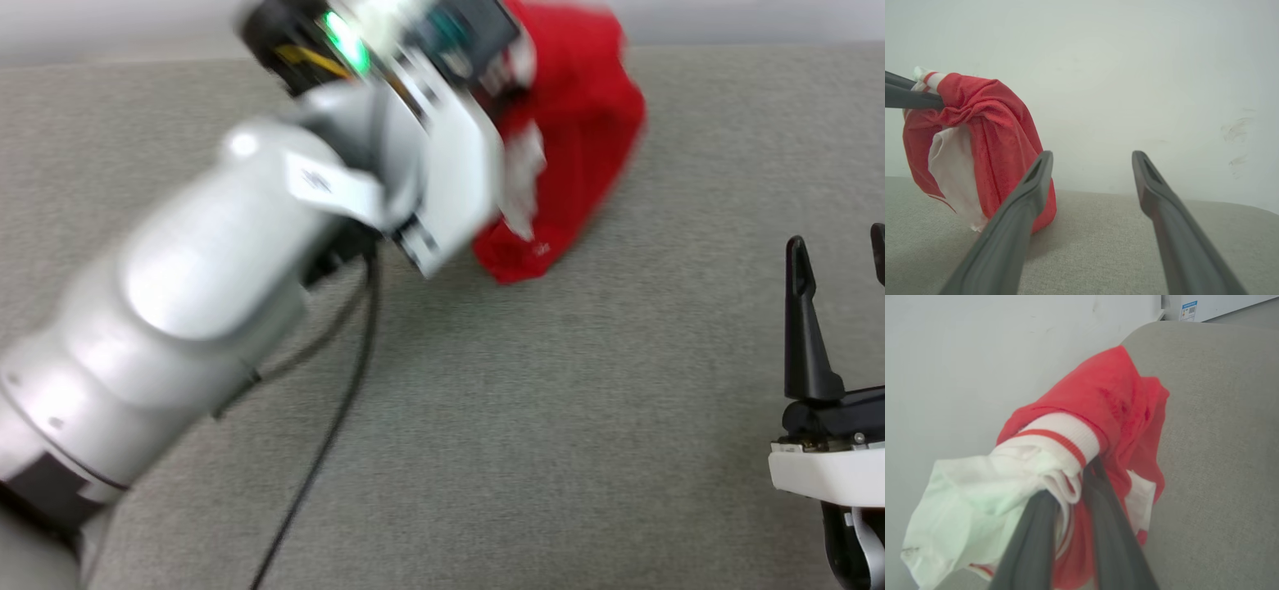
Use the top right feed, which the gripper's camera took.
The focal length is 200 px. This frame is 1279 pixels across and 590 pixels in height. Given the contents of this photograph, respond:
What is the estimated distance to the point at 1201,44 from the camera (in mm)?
467

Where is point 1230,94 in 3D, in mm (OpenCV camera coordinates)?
(382, -136, 487)

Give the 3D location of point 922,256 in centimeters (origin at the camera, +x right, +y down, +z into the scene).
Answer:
(-21.9, 15.1, 27.6)

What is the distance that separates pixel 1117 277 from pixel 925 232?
0.302 m

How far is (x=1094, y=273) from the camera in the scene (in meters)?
0.248

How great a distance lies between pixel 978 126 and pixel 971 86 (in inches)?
1.55

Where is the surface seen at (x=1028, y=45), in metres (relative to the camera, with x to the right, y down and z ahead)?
(-0.144, -0.277, 0.544)

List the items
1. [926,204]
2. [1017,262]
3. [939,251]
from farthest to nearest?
1. [926,204]
2. [939,251]
3. [1017,262]

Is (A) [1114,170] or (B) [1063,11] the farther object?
(A) [1114,170]

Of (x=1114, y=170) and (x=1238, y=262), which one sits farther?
(x=1114, y=170)

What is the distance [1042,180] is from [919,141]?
19.9 centimetres

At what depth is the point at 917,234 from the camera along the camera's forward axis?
31.7cm

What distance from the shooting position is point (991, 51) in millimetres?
567

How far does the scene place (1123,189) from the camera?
2.057 feet

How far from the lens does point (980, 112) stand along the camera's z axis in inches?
7.57

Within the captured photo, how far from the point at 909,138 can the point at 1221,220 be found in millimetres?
473

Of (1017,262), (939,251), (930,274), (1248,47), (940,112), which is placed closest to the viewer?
(1017,262)

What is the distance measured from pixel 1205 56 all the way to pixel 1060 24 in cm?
37.6

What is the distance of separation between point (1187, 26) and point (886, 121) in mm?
998

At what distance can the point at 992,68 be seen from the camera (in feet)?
1.906

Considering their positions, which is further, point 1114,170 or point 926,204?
point 1114,170

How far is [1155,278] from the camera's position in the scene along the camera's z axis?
24.0 centimetres

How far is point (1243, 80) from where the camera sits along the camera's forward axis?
0.472m
